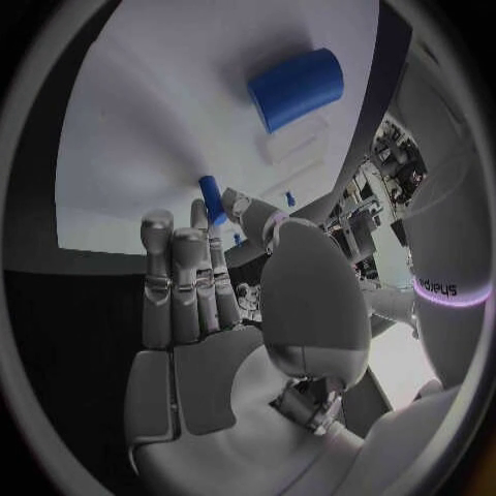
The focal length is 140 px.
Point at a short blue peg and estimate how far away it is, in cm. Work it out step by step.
Location: (211, 199)
Edges: (206, 176), (219, 224)
Apparent size = sqrt((219 - 206)^2 + (224 - 176)^2) = 50 px
Real size: about 4.4 cm
Distance from the camera = focal length * real size / apparent size = 140 * 4.4 / 50 = 12.3 cm
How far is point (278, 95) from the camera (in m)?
0.059
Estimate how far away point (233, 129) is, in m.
0.101
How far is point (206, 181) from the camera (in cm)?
12.7
